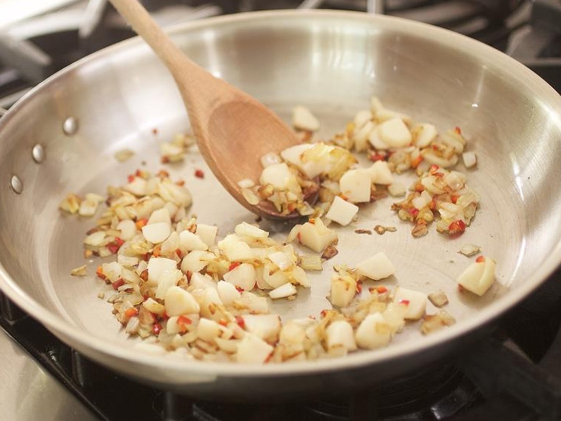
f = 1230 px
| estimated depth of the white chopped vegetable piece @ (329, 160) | 652 millimetres. |
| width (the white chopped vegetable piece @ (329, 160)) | 17 millimetres. |
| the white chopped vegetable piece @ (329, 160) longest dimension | 28 millimetres. |
